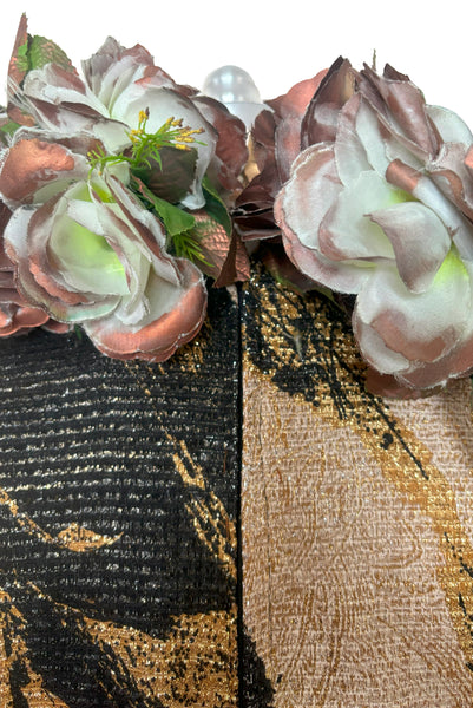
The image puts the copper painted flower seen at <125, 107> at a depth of 0.30 m.
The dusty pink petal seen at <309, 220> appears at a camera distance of 0.28 m.
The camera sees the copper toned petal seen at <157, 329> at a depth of 0.30 m.
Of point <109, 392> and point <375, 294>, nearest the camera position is point <375, 294>.
